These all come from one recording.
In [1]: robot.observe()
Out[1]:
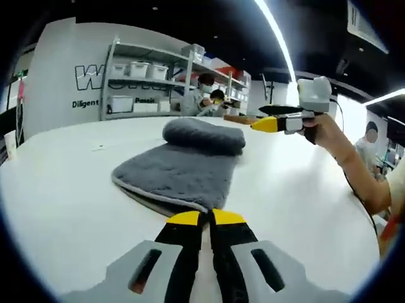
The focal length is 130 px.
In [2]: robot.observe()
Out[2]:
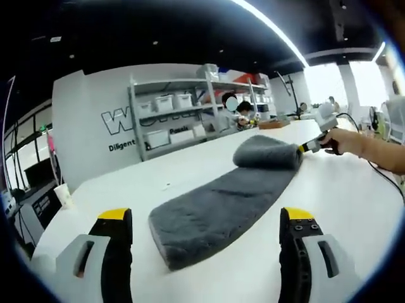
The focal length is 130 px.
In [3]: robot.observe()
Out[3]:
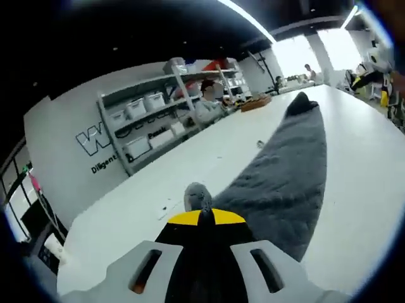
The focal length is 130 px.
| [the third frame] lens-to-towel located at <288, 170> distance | 7.9 inches. |
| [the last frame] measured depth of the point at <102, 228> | 10.6 inches. |
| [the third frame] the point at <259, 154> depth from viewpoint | 11.9 inches. |
